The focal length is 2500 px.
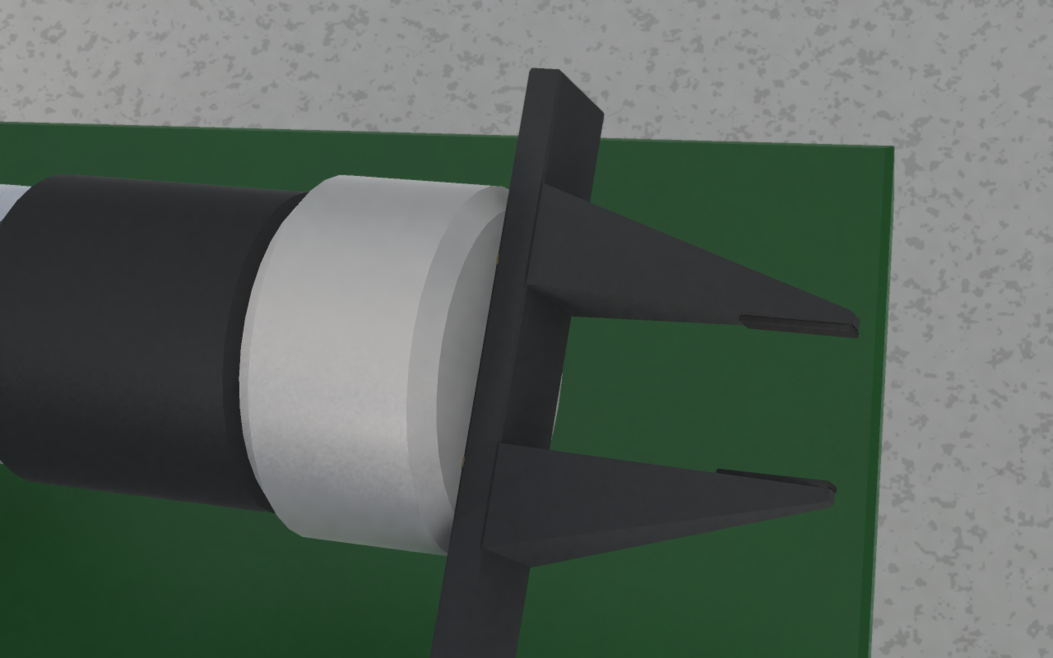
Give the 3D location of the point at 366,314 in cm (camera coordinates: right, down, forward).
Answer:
(-2.5, -0.2, 39.5)

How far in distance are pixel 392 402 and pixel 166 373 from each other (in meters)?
0.043

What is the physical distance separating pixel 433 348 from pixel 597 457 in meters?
0.032

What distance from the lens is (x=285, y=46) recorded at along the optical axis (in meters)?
1.662

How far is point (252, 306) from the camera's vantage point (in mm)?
404

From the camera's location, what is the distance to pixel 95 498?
542mm

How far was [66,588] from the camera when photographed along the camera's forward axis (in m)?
0.532

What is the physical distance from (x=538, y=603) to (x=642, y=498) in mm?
125

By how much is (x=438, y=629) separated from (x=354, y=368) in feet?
0.145

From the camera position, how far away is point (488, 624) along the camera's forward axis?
1.330 ft

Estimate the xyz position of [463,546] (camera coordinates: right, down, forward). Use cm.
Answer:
(-1.0, 3.5, 40.1)

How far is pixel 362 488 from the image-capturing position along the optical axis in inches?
15.77

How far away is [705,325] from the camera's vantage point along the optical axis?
544 millimetres

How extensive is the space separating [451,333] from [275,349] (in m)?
0.028

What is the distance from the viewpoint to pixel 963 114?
1570 mm

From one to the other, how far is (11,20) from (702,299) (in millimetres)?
1369

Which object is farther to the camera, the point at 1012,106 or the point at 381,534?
the point at 1012,106

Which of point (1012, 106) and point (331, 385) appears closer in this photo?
point (331, 385)

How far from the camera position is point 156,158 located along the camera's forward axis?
1.916ft

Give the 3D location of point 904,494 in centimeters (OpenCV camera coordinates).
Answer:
(21.9, 9.6, 144.9)
